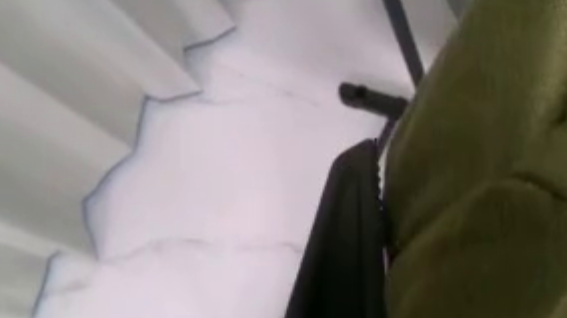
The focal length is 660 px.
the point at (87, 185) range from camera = 1.44 m
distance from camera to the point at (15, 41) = 1.17 m
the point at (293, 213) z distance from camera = 1.27 m
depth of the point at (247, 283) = 1.25 m
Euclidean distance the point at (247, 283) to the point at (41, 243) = 0.42 m
